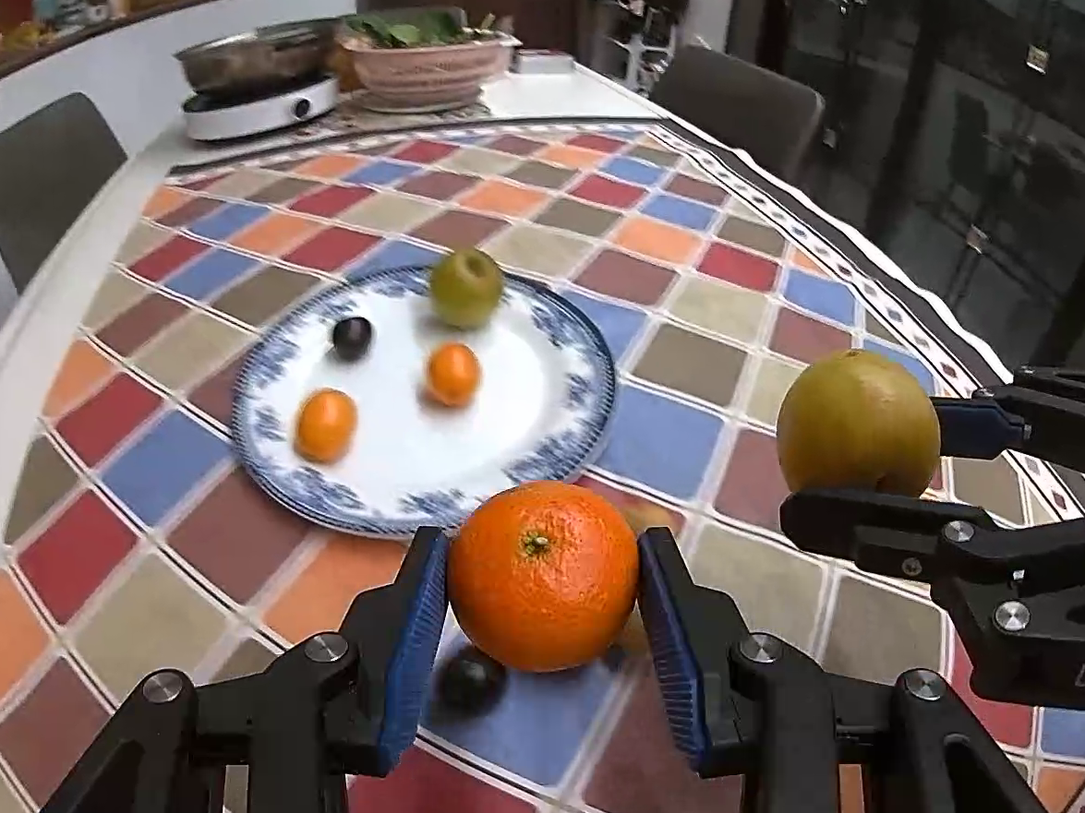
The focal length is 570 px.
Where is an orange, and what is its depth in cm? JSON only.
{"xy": [540, 568], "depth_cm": 10.3}
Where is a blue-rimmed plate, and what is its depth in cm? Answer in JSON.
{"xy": [417, 464], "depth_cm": 27.5}
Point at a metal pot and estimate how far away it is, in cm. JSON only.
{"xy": [273, 56], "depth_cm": 58.8}
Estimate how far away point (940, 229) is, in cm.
115.8
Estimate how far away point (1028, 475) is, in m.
0.29
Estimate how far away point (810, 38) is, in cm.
142.6
